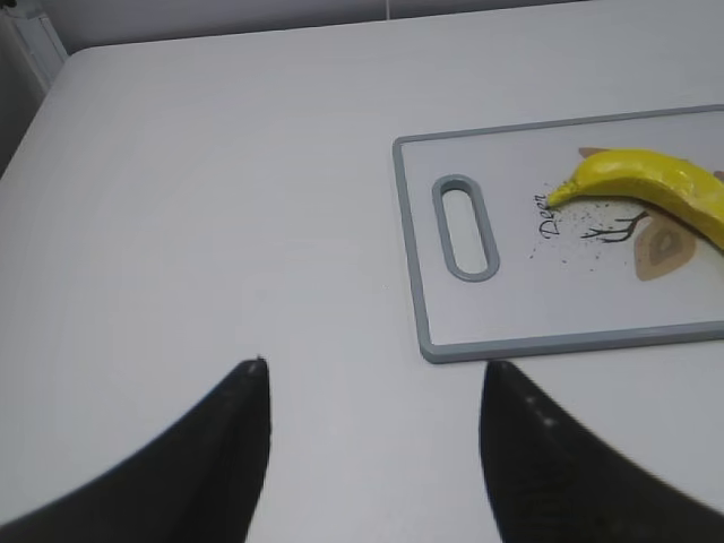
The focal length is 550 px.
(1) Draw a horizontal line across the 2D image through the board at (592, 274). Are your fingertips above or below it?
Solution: Below
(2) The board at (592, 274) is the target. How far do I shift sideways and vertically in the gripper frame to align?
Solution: Right: 15.9 cm, then down: 8.1 cm
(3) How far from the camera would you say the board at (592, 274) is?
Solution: About 40.1 cm
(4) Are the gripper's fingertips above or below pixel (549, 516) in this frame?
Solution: Above
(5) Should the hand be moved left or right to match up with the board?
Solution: Right
